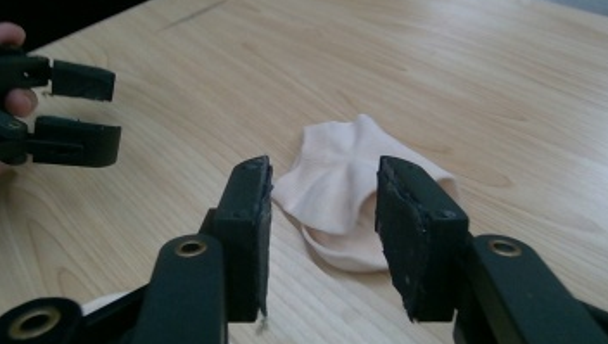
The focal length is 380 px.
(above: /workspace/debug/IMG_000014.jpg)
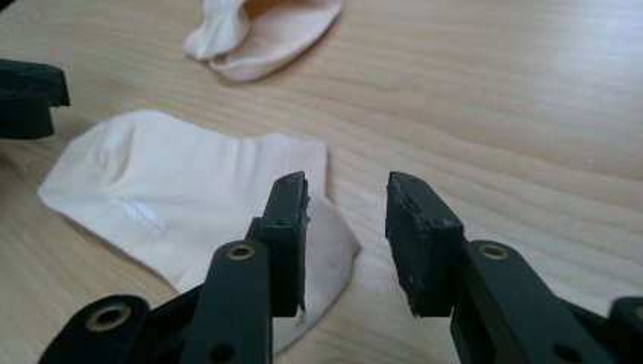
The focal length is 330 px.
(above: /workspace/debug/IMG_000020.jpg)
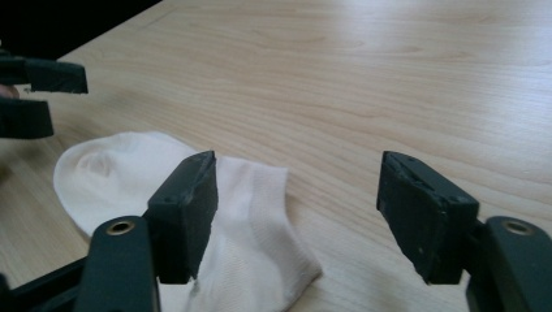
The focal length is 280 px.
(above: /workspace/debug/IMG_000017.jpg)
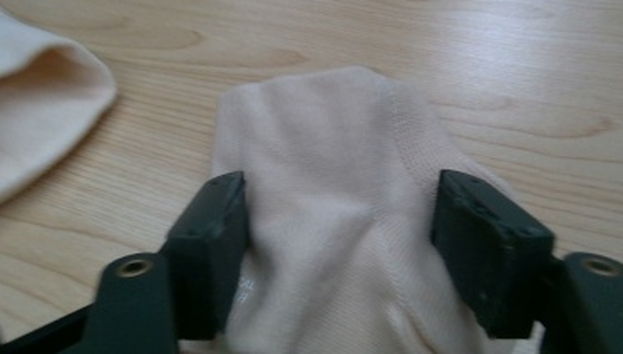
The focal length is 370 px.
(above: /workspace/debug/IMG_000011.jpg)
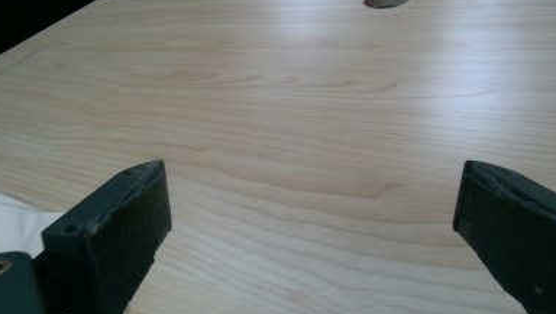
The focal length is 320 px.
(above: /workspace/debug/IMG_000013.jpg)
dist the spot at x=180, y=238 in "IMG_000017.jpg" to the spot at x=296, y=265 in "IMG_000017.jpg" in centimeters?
7.2 cm
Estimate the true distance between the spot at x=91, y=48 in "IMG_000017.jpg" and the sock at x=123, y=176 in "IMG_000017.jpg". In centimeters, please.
33.5 cm
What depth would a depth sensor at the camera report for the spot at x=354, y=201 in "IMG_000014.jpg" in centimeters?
19.8 cm
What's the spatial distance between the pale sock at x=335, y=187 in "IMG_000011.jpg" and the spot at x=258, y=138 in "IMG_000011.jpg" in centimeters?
3.1 cm
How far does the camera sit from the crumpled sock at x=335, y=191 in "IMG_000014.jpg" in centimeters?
21.4 cm
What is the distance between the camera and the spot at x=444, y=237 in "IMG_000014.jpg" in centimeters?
7.2 cm
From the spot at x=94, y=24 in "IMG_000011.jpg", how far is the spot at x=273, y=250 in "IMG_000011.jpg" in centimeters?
16.0 cm
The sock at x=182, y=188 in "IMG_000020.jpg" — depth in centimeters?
17.1 cm
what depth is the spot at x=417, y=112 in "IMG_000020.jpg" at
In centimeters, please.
16.1 cm
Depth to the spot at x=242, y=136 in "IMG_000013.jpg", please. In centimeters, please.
23.6 cm
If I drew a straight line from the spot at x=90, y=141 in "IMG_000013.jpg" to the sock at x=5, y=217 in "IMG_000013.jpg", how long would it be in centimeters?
8.1 cm
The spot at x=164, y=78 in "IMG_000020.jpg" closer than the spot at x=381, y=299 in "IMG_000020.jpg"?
no
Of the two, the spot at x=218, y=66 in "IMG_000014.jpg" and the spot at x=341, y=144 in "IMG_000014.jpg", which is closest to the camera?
the spot at x=341, y=144 in "IMG_000014.jpg"
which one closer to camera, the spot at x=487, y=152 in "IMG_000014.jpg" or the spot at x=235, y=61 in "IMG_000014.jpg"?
the spot at x=487, y=152 in "IMG_000014.jpg"
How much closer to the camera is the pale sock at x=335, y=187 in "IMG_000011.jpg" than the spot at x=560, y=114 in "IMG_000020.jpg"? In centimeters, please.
4.2 cm
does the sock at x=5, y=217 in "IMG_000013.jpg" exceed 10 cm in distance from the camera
yes
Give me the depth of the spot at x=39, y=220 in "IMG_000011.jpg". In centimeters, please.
12.3 cm
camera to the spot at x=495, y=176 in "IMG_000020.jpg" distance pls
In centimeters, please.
13.6 cm
